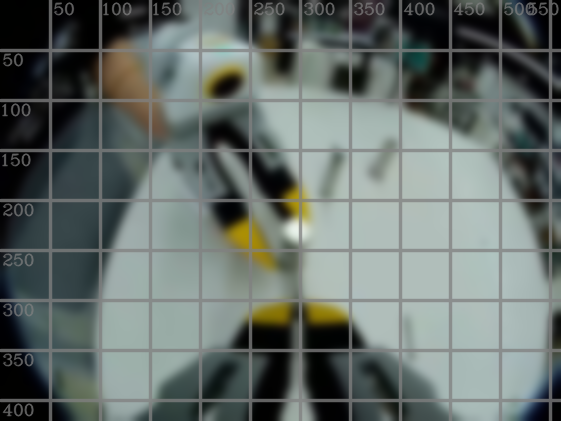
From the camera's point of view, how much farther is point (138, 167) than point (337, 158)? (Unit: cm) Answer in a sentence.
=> Relative to the camera, point (138, 167) is deeper than point (337, 158) by 10.3 centimetres.
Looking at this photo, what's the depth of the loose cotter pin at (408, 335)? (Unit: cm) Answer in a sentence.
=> Measured from the camera, the loose cotter pin at (408, 335) is 13.1 centimetres away.
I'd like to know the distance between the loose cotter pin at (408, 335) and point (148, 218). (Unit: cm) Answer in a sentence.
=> The straight-line distance between the loose cotter pin at (408, 335) and point (148, 218) is 33.0 centimetres.
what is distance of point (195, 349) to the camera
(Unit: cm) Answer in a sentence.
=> Point (195, 349) sits 12.7 centimetres from the camera.
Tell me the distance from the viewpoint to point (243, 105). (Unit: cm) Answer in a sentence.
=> Point (243, 105) has a depth from the camera of 13.4 centimetres.
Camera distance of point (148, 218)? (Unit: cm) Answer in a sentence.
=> From where the picture was taken, point (148, 218) is about 20.5 centimetres away.
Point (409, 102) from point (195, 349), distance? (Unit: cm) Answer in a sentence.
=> The Euclidean distance from point (409, 102) to point (195, 349) measures 244.0 centimetres.
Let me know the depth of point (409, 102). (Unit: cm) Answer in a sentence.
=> The depth at point (409, 102) is 152.1 centimetres.
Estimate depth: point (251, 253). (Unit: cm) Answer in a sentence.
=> The z-distance from the camera to point (251, 253) is 13.3 centimetres.
